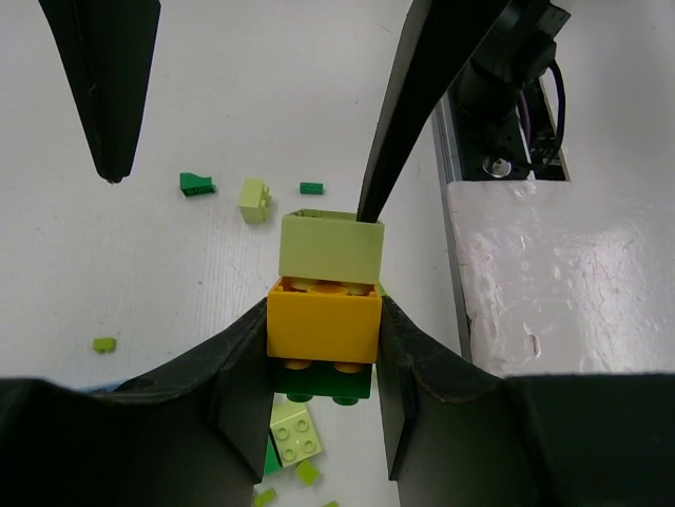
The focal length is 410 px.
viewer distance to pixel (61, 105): 468 mm
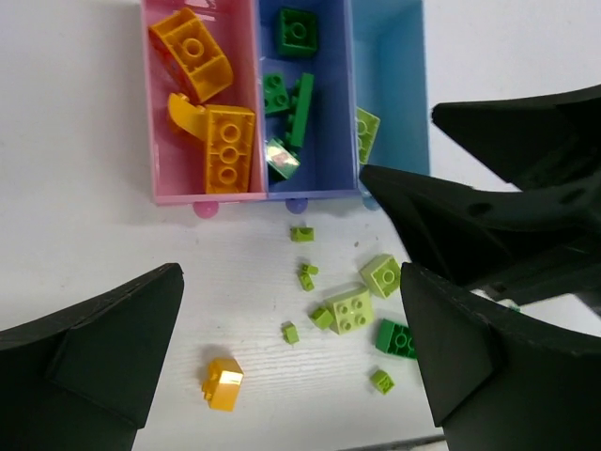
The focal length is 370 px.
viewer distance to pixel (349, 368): 368 mm
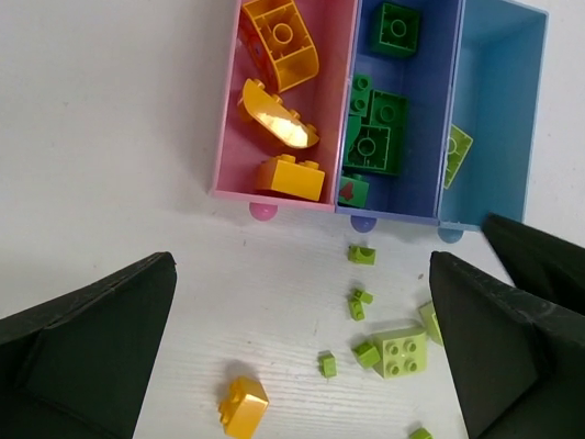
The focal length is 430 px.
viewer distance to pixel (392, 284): 359 mm
